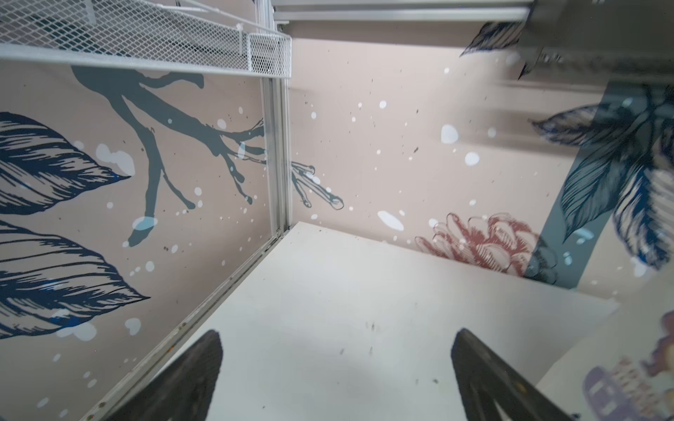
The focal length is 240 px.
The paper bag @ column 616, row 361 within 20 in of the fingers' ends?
Yep.
